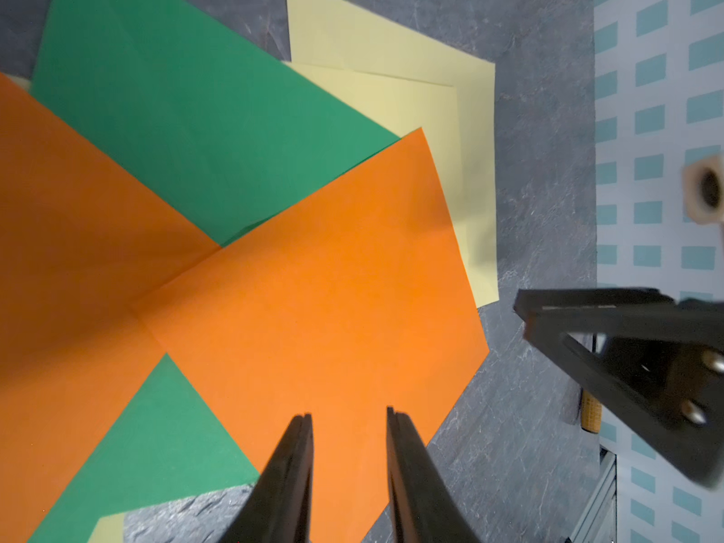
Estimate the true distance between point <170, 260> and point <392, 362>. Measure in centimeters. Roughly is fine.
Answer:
Best guess: 14 centimeters.
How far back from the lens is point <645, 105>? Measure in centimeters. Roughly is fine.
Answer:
Estimated at 44 centimeters.
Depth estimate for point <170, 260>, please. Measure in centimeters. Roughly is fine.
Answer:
The camera is 12 centimeters from point <170, 260>.
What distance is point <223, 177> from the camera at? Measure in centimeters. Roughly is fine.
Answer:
Looks like 13 centimeters.
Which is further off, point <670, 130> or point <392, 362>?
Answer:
Point <670, 130>, I'd say.
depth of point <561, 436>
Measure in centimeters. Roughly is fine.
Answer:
Somewhere near 41 centimeters.
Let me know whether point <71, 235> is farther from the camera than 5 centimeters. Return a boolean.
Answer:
True
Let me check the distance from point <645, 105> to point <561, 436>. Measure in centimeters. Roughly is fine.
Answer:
That's roughly 44 centimeters.
